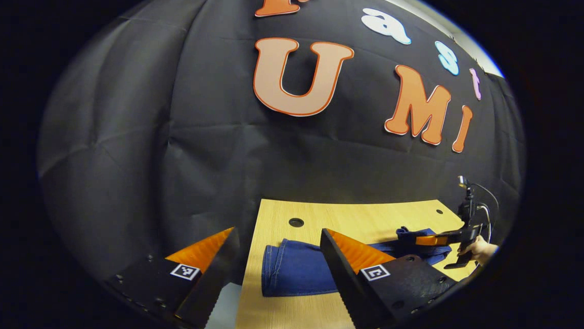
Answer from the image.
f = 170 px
| measured depth of the point at (300, 244) | 42.7 cm |
| measured depth of the point at (356, 128) | 53.4 cm |
| measured depth of the point at (183, 160) | 47.4 cm |
| measured depth of the point at (379, 148) | 56.9 cm |
| measured depth of the point at (192, 179) | 51.4 cm |
| measured depth of the point at (258, 47) | 41.4 cm |
| the point at (235, 93) depth estimate | 49.1 cm |
| direct distance the point at (379, 148)–the point at (192, 179) | 71.4 cm |
